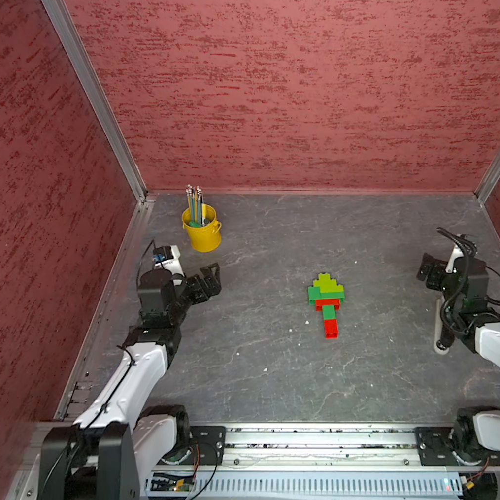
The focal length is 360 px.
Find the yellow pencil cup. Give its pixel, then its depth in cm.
(205, 232), 101.4 cm
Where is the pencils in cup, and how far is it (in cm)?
(195, 205), 100.3 cm
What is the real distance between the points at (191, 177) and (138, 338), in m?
0.699
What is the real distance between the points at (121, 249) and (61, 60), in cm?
55.5
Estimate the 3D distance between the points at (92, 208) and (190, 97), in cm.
41.0
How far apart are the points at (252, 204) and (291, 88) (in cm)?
40.9
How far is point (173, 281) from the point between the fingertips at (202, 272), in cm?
18.3
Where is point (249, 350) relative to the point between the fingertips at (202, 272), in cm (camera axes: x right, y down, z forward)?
11.1, 19.8, 1.9
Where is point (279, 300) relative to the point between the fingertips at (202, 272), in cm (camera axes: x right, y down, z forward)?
18.3, 9.1, 10.8
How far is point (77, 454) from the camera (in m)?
0.438
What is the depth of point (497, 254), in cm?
108.6
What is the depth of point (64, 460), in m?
0.404
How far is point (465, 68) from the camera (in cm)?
92.0
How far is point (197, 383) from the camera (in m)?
0.842
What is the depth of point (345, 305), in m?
0.965
